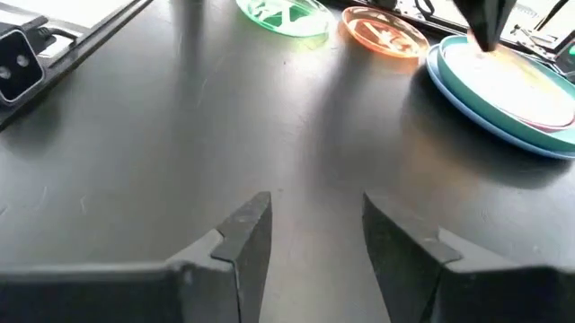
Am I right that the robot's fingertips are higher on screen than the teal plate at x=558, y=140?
no

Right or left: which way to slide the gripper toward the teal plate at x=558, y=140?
right

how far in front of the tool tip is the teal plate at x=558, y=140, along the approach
about 249 millimeters

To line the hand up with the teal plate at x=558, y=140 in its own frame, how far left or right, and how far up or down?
right by 320 millimeters, then down by 44 millimeters

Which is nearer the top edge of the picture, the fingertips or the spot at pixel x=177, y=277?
the fingertips

